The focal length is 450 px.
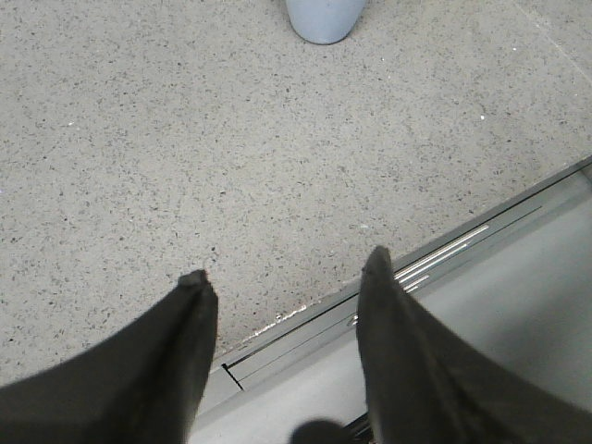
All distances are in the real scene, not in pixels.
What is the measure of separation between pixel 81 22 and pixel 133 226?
194 mm

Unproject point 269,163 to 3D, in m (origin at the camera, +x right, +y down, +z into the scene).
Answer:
(-0.020, -0.028, 0.334)

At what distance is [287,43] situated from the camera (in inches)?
15.12

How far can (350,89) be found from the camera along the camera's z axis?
1.204ft

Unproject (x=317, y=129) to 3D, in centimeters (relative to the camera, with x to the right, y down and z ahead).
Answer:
(1.6, -5.5, 34.9)

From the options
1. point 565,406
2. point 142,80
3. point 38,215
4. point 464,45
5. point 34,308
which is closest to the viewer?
point 565,406

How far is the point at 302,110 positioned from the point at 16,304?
23.5 cm

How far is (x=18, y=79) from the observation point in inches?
13.93

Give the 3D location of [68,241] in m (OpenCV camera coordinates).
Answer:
(-0.150, 0.027, 0.301)

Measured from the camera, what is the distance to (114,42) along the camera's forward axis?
374mm

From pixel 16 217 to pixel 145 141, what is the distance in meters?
0.099

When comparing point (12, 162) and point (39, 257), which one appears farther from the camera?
point (12, 162)

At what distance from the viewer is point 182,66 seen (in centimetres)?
36.8

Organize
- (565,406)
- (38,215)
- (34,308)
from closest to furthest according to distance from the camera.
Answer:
(565,406) → (34,308) → (38,215)

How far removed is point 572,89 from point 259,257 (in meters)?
0.296

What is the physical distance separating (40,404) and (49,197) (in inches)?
11.30

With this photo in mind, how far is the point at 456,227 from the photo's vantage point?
322mm

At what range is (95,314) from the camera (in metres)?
0.282

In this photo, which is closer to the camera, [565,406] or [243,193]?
[565,406]

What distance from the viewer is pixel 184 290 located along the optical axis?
104 mm

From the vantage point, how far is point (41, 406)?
61 millimetres

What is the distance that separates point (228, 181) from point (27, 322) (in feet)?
0.500

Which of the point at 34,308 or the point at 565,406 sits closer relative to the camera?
the point at 565,406
